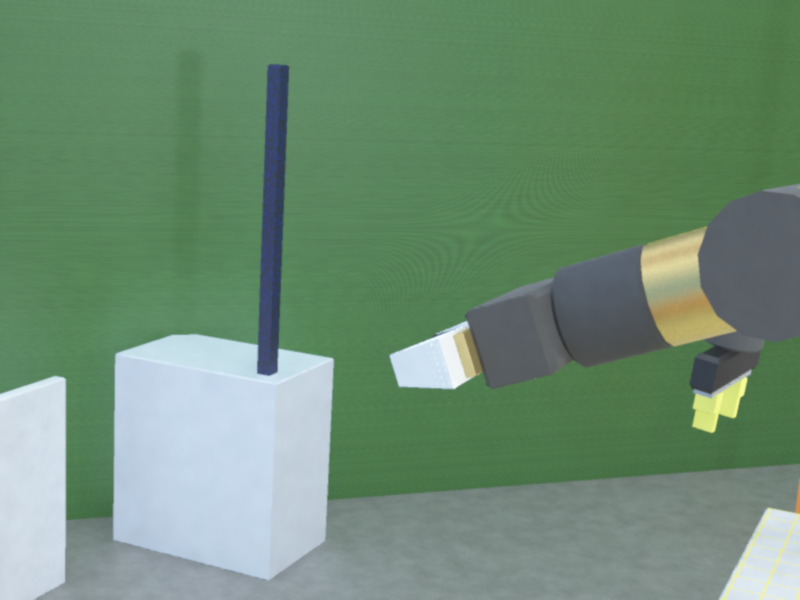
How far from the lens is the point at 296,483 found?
320.0 centimetres

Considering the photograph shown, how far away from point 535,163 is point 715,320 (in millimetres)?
3110

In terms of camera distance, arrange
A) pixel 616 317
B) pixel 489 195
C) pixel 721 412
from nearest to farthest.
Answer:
1. pixel 616 317
2. pixel 721 412
3. pixel 489 195

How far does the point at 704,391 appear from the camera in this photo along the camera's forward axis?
1364mm

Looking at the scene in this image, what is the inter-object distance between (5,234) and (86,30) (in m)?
0.552

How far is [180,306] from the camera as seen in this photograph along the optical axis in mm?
3425

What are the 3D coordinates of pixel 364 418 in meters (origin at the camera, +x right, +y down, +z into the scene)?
(-0.102, 0.341, 3.683)

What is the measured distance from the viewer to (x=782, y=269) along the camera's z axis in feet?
1.926

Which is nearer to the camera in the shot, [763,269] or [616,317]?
[763,269]

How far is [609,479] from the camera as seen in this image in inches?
157.90

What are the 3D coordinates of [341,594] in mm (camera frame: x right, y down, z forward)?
(-141, 712, 3090)

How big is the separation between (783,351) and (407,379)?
3.685 metres

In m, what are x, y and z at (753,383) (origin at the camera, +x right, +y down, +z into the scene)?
(1.143, 0.270, 4.134)

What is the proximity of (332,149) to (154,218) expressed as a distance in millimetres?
515

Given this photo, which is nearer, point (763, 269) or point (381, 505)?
point (763, 269)

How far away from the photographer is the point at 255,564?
123.87 inches

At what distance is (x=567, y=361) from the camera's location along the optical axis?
0.661m

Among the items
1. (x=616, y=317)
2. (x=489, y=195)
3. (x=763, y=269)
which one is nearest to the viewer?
(x=763, y=269)

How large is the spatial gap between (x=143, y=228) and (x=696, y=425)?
2.203 m

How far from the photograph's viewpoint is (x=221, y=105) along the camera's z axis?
334.8 cm

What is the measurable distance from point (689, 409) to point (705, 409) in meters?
2.753

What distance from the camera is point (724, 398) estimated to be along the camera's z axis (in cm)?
146.2
